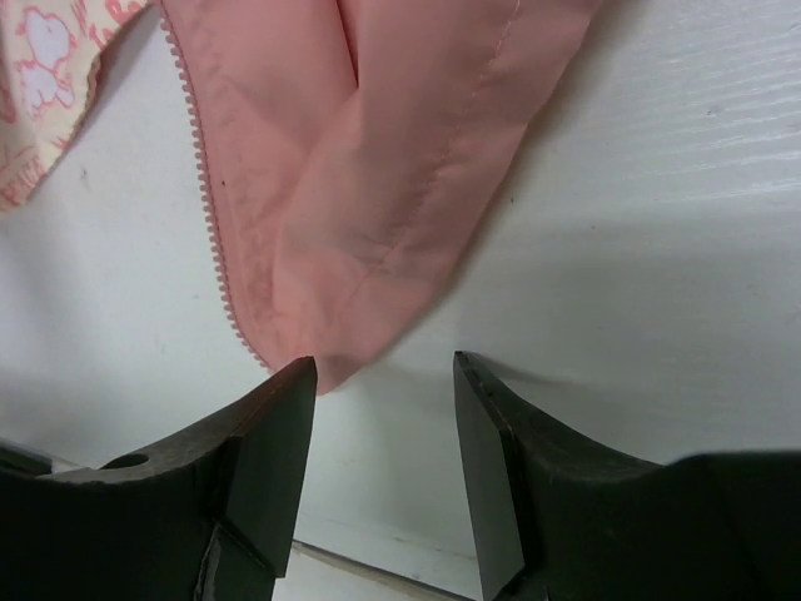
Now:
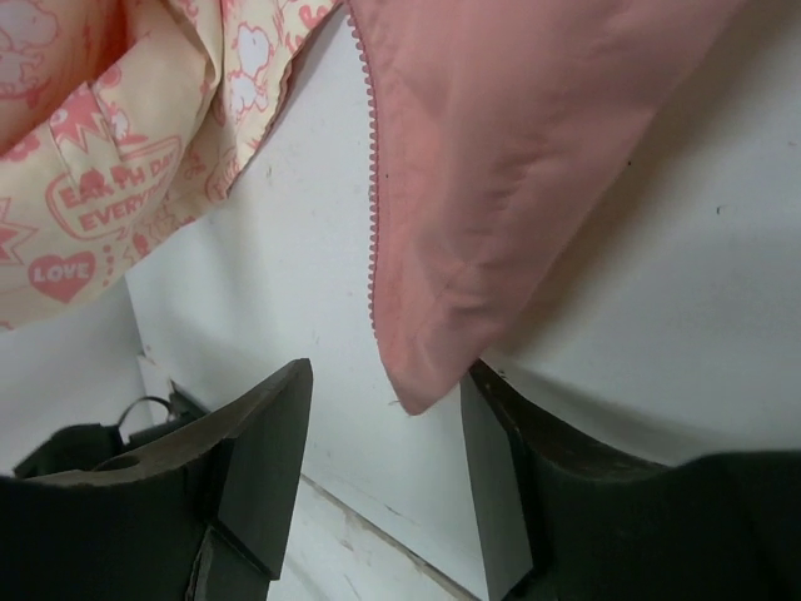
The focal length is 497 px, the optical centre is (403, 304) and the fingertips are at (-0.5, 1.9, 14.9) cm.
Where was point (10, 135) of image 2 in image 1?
out of view
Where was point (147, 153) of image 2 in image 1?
out of view
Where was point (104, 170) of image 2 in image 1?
out of view
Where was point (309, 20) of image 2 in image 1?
[119, 14]
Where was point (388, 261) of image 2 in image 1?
[242, 262]
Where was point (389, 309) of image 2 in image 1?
[250, 307]
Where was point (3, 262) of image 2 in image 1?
out of view
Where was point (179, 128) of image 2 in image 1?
out of view
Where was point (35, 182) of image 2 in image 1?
out of view
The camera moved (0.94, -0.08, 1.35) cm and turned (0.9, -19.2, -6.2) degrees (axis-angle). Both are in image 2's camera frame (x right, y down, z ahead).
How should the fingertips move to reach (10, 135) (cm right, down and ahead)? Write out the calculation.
Match in image 1: out of view, so can't triangulate
Depth by eye ≈ 22.1 cm
Right of the camera ≈ -17.7 cm
Down from the camera ≈ -7.6 cm
From the fingertips = (right, down, depth) − fingertips = (-17.7, -7.6, 22.1) − (-0.5, 1.9, 14.9) = (-17.2, -9.5, 7.2) cm
Would the fingertips close on that exact spot? no
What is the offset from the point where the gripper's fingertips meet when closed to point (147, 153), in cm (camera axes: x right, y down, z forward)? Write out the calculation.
Match in image 1: out of view, so can't triangulate
Depth by eye ≈ 23.7 cm
Right of the camera ≈ -12.4 cm
Down from the camera ≈ -7.3 cm
From the fingertips = (right, down, depth) − fingertips = (-12.4, -7.3, 23.7) − (-0.5, 1.9, 14.9) = (-11.9, -9.2, 8.8) cm
Would the fingertips close on that exact spot? no
